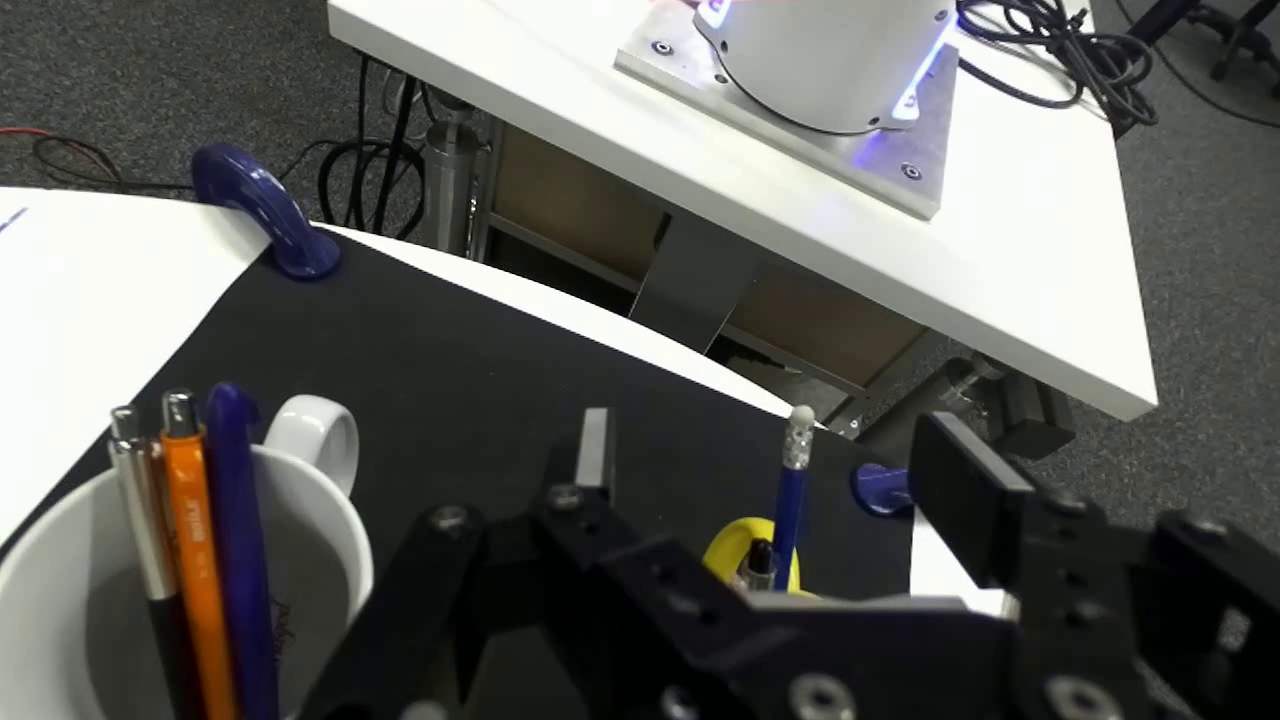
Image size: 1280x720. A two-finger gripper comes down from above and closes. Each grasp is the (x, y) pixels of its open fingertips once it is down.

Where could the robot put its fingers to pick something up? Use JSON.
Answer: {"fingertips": [[735, 511], [815, 503]]}

